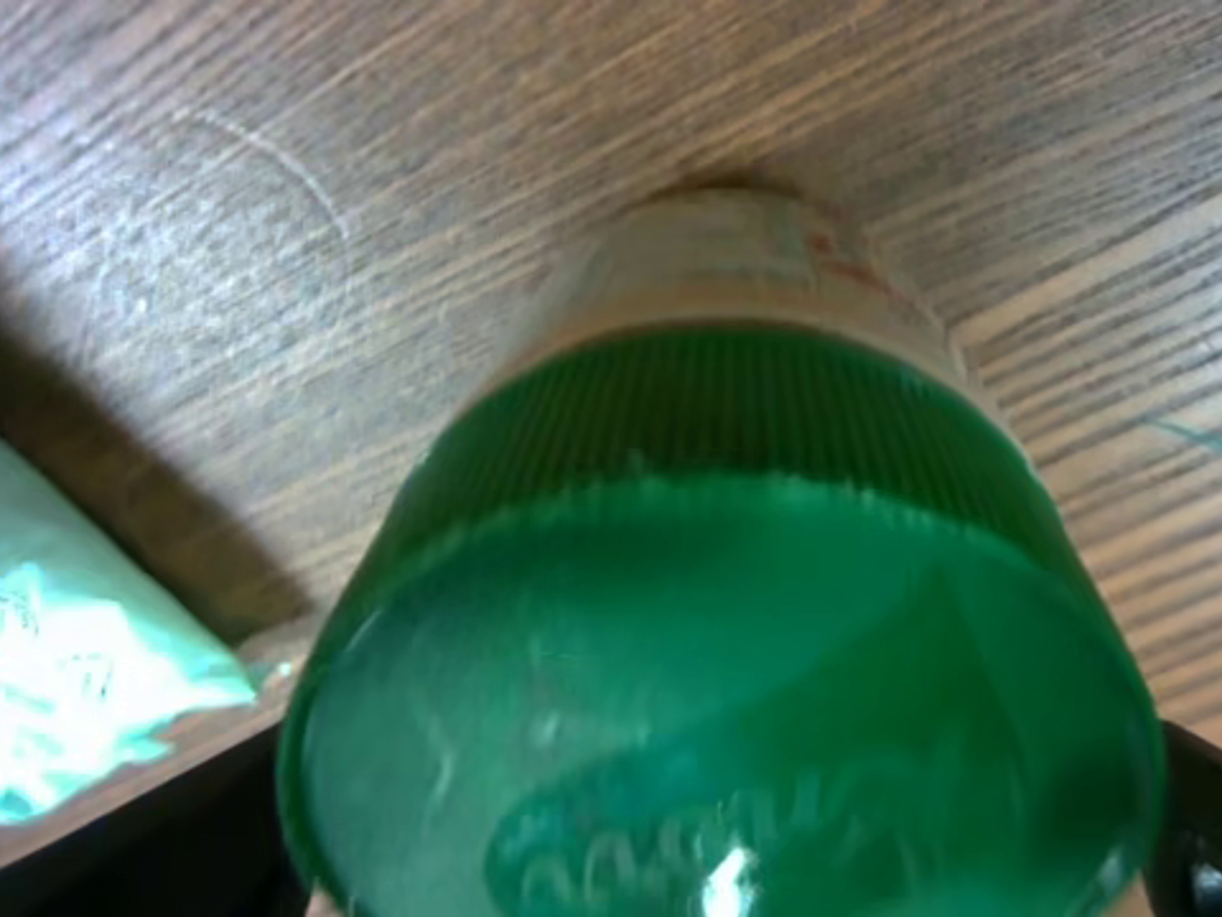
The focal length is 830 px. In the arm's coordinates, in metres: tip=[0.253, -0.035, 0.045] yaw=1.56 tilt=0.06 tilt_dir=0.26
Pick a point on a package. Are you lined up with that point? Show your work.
Package: at (72, 661)
Spot straight below the gripper: (727, 503)
Error right in the picture ≈ -0.108 m
Error up in the picture ≈ -0.018 m
Picture right, in the arm's axes = (cos(yaw), sin(yaw)) = (cos(1.56), sin(1.56)) = (0.011, 1.000)
Picture up, in the arm's axes = (-sin(yaw), cos(yaw)) = (-1.000, 0.011)
Move = error right · picture right + error up · picture up = -0.108 · (0.011, 1.000) + (-0.018) · (-1.000, 0.011) = (0.017, -0.108) m
New position = tip + move = (0.253, -0.035) + (0.017, -0.108) = (0.270, -0.143) m
Length of the move = √(0.017² + (-0.108)²) = 0.109 m
Lined up (within 0.02 m)? 0.109 ≥ 0.02, so no
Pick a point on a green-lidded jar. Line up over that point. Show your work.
Green-lidded jar: at (724, 678)
Spot straight below the gripper: (727, 503)
Error right in the picture ≈ 0.000 m
Error up in the picture ≈ 0.036 m (measured in the arm's xy plane; from this camera angle, the point appears below the landing spot)
Picture right, in the arm's axes = (cos(yaw), sin(yaw)) = (cos(1.56), sin(1.56)) = (0.011, 1.000)
Picture up, in the arm's axes = (-sin(yaw), cos(yaw)) = (-1.000, 0.011)
Move = error right · picture right + error up · picture up = 0.000 · (0.011, 1.000) + 0.036 · (-1.000, 0.011) = (-0.036, 0.000) m
New position = tip + move = (0.253, -0.035) + (-0.036, 0.000) = (0.217, -0.035) m
Length of the move = √((-0.036)² + 0.000²) = 0.036 m
Lined up already (within 0.02 m)? 0.036 ≥ 0.02, so no
